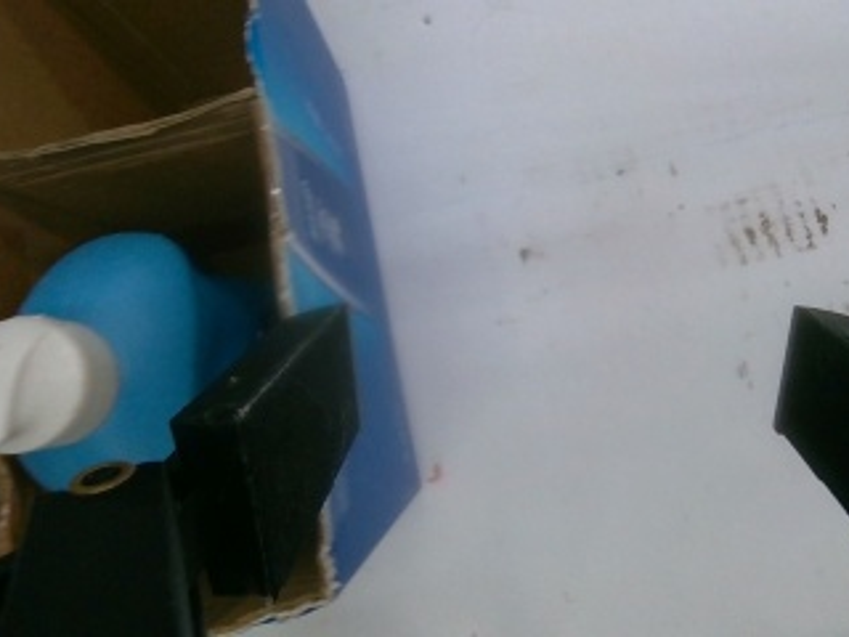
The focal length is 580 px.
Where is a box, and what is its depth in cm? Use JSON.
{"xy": [123, 131], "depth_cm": 17.0}
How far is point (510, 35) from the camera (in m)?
0.350
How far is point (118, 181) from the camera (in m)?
0.198
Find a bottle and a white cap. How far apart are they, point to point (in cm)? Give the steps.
Bottle: at (75, 378), depth ~ 13.6 cm
White cap: at (33, 367), depth ~ 13.1 cm
Difference in the image plane ~ 0.6 cm
Depth difference = 13.6 - 13.1 = 0.5 cm
Distance = sqrt(difference in the image plane**2 + depth difference**2) = sqrt(0.6**2 + 0.5**2) = 0.8 cm
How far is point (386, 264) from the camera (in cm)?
33.5
